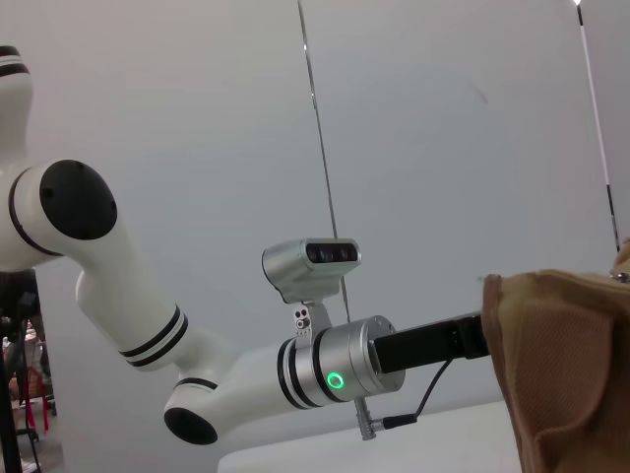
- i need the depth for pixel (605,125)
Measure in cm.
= 84.6
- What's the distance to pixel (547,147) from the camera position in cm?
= 84.3
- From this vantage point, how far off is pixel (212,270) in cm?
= 79.6
